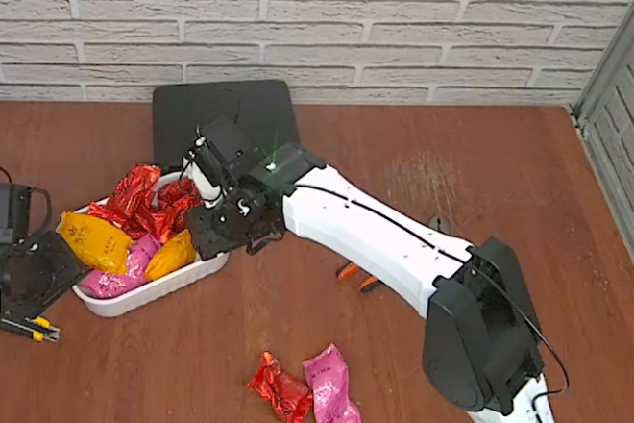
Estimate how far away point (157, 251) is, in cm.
98.6
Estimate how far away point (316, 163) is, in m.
0.702
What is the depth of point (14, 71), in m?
1.213
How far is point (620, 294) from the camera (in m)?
0.998
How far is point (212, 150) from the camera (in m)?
0.755
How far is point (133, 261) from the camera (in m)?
0.984
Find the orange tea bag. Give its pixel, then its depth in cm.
(106, 249), 95.3 cm
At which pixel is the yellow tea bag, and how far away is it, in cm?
(177, 253), 97.2 cm
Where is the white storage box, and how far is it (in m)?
(106, 305), 0.941 m
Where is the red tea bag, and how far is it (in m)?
(285, 392), 0.871 m
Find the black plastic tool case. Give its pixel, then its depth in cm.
(264, 111), 120.6 cm
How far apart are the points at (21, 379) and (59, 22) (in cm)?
56.5
